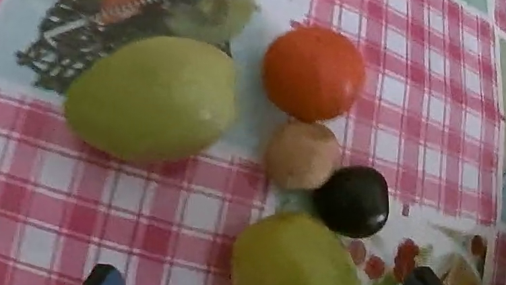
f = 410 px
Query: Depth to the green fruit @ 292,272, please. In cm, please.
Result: Approximately 11.2 cm.
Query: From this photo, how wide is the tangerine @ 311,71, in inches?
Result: Probably around 1.4 in.
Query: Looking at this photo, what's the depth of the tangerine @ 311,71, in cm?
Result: It's roughly 13.5 cm from the lens.
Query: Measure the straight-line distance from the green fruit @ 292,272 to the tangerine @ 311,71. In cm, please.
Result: I'd say 6.5 cm.
